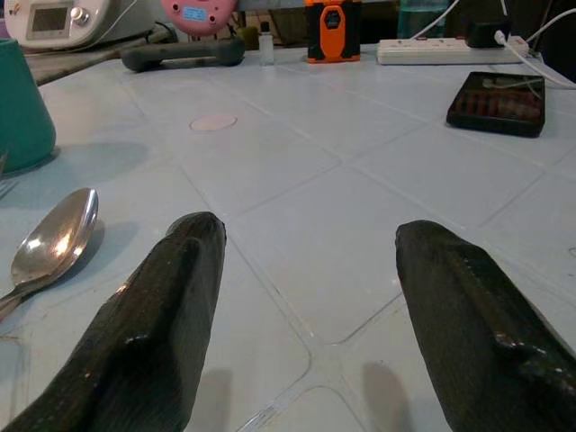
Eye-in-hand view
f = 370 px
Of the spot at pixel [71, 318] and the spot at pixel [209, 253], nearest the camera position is the spot at pixel [209, 253].
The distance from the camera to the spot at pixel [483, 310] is 61 mm.
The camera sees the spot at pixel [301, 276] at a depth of 180 mm.
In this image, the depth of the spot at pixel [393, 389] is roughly 130 mm.
